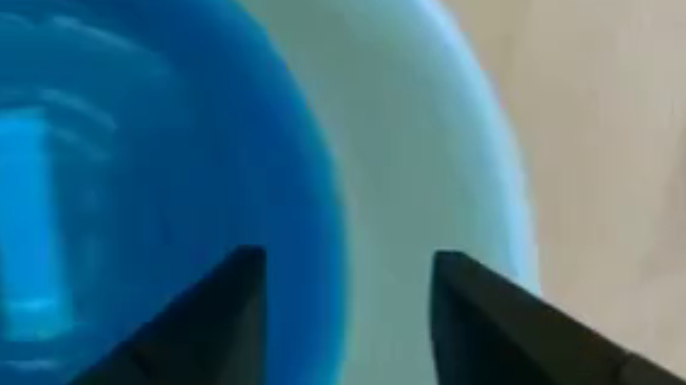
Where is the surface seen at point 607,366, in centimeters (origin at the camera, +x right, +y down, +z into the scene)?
(2.4, 1.6, 7.5)

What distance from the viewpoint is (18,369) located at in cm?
15.8

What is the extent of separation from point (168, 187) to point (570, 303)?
4.13 inches

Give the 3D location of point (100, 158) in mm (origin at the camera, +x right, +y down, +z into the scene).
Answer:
(-50, -7, 156)

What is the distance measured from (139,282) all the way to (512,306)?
0.095 meters

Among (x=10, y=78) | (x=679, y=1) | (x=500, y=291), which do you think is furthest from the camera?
(x=679, y=1)

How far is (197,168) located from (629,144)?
0.106 meters

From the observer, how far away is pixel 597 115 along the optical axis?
0.194 meters

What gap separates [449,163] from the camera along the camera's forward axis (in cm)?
14.4

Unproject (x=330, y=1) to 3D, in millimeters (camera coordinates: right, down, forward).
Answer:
(-3, -35, 140)

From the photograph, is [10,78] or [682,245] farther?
[682,245]

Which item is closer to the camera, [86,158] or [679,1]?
[86,158]

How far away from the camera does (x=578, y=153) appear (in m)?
0.195

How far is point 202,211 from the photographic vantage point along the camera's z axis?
15.9 centimetres

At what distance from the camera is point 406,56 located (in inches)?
5.51

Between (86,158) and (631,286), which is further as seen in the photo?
(631,286)

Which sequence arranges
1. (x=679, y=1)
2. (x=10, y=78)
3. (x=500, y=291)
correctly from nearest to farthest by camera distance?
(x=500, y=291) → (x=10, y=78) → (x=679, y=1)

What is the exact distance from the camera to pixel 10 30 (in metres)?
0.142

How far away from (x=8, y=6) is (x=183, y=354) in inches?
3.78

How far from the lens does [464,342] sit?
93mm

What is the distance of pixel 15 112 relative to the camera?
0.149 metres
